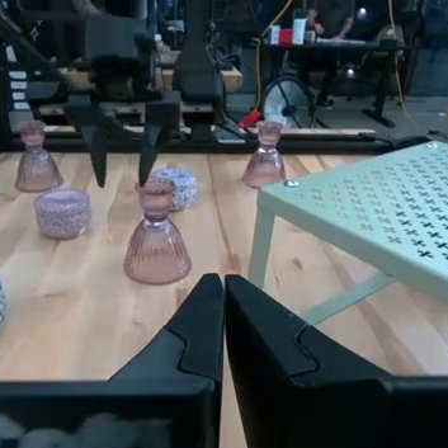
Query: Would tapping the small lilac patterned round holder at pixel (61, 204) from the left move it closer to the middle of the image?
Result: Yes
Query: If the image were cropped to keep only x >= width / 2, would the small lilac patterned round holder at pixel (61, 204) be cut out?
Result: Yes
